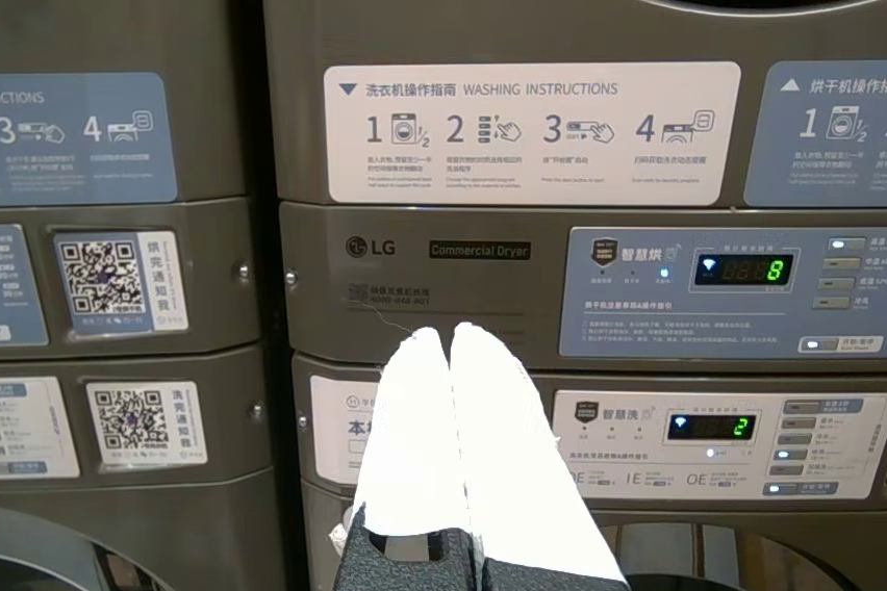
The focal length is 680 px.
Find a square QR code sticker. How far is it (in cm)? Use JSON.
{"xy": [146, 412], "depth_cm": 61.8}
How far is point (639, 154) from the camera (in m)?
0.47
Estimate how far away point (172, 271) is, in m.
0.56
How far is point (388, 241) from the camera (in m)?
0.52
